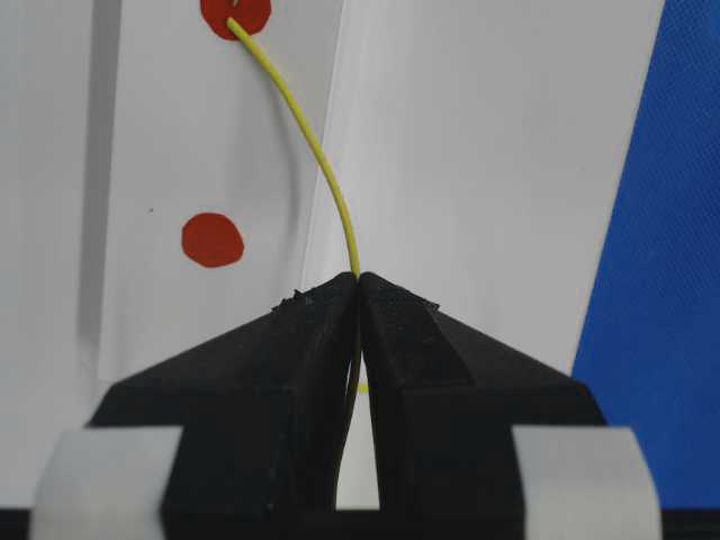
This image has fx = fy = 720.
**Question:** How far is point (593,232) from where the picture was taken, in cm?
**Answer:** Approximately 21.7 cm.

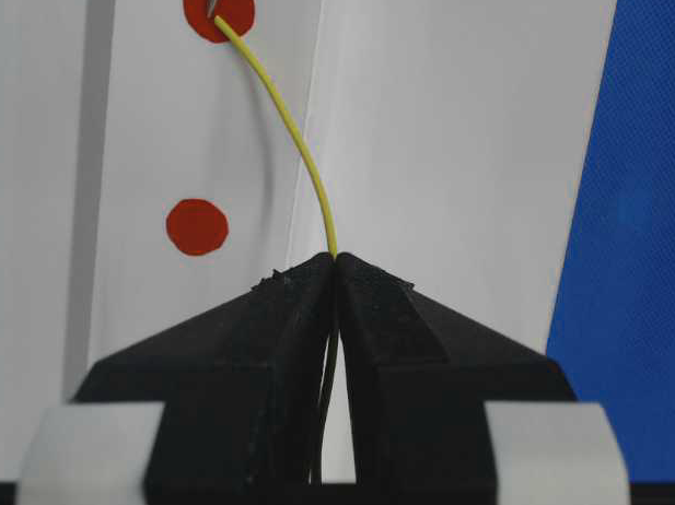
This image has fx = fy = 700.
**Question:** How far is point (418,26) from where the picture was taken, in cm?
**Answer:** Approximately 20.9 cm.

